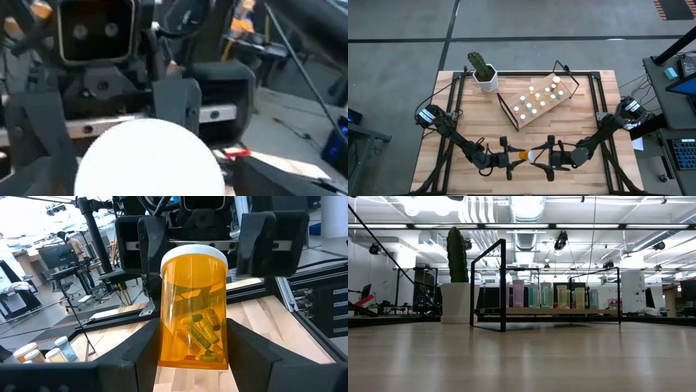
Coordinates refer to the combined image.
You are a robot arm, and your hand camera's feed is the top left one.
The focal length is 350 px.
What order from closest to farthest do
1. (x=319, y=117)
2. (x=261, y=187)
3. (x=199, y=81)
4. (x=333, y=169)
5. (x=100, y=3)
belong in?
1. (x=261, y=187)
2. (x=100, y=3)
3. (x=199, y=81)
4. (x=333, y=169)
5. (x=319, y=117)

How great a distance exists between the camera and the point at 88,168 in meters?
0.096

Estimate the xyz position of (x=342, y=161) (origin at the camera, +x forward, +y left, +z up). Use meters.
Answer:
(3.429, -1.520, -0.587)

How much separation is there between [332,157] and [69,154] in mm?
3734

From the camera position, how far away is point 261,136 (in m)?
3.668

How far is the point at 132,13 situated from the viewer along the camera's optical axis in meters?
0.196

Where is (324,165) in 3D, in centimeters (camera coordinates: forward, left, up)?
(350.4, -140.4, -64.4)

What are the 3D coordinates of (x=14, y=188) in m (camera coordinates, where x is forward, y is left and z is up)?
(0.075, 0.037, -0.021)

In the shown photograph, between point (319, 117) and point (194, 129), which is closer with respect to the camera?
point (194, 129)

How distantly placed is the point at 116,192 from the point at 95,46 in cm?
12.3

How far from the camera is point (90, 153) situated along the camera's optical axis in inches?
3.86

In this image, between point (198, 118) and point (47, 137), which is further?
point (198, 118)

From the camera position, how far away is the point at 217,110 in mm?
224

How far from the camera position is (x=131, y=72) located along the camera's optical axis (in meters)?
0.215

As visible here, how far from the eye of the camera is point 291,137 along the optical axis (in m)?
3.947

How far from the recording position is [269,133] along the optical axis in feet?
12.682

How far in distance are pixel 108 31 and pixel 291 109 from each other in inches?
200.00

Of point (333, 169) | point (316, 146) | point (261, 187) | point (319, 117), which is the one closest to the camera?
point (261, 187)

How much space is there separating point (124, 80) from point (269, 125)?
4086mm

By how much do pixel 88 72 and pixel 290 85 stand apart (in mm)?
5323

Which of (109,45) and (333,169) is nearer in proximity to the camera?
(109,45)

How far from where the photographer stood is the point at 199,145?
0.340ft
